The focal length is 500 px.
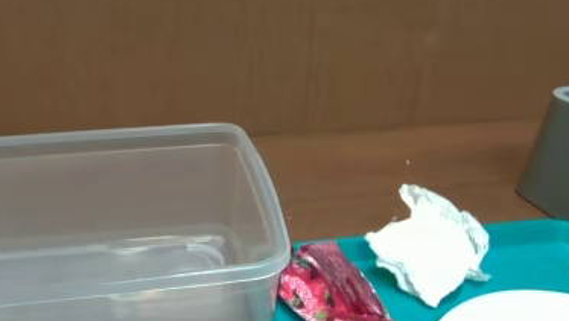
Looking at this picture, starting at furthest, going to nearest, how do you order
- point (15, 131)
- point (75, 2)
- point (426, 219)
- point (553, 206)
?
point (15, 131), point (75, 2), point (553, 206), point (426, 219)

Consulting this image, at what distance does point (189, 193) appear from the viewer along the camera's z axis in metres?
0.391

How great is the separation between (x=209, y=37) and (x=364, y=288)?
1.168 feet

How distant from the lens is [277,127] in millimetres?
631

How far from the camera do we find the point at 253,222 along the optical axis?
0.313m

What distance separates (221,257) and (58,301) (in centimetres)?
19.2

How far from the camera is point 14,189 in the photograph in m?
0.357

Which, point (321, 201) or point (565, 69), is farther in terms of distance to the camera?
point (565, 69)

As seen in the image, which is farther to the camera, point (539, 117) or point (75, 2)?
point (539, 117)

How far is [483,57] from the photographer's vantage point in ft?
2.144

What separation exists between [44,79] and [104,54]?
0.075 metres

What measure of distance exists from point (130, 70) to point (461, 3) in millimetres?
394

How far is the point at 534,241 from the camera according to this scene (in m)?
0.426

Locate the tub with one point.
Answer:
[20,279]

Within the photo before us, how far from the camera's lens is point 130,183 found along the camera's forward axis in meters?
0.376

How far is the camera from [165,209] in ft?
1.291

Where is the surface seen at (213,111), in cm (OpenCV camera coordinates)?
(-8.7, -5.8, 60.4)

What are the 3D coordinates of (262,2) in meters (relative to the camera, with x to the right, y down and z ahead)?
(-0.026, -0.173, 0.562)
